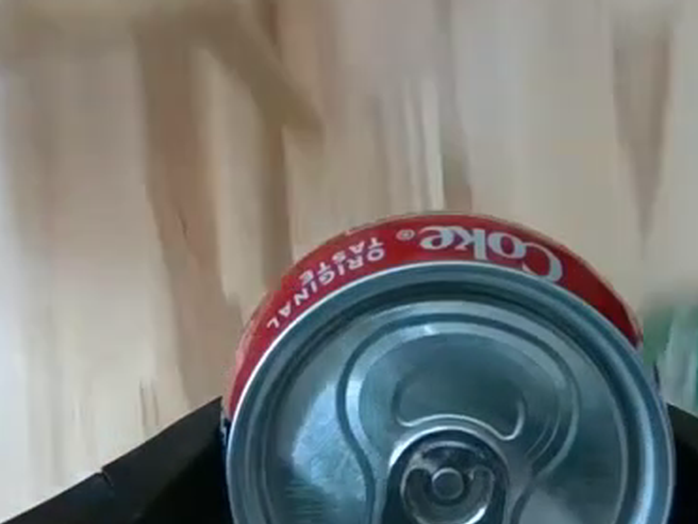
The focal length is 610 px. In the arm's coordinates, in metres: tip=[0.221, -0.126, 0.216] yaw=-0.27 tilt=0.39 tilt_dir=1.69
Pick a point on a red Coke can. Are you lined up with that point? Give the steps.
Red Coke can: pixel (449, 453)
Going straight down, the gripper lands at: (432, 425)
Offset right in the image: about 0.006 m
Offset up in the image: about 0.003 m
Image right, in the arm's axes = (cos(yaw), sin(yaw)) = (cos(-0.27), sin(-0.27)) = (0.964, -0.267)
Image up, in the arm's axes = (-sin(yaw), cos(yaw)) = (0.267, 0.964)
Move = offset right * image right + offset up * image up = 0.006 * (0.964, -0.267) + 0.003 * (0.267, 0.964) = (0.007, 0.001) m
Target = tip + move = (0.221, -0.126) + (0.007, 0.001) = (0.228, -0.125) m
Distance to move = sqrt(0.007^2 + 0.001^2) = 0.007 m
Lined up (within 0.02 m)? 0.007 < 0.02, so yes
